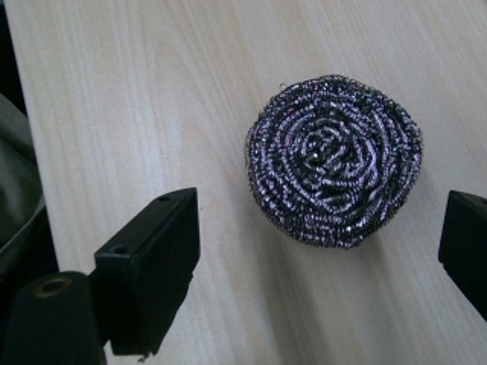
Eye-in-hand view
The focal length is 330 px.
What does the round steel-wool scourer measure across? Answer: About 0.054 meters across.
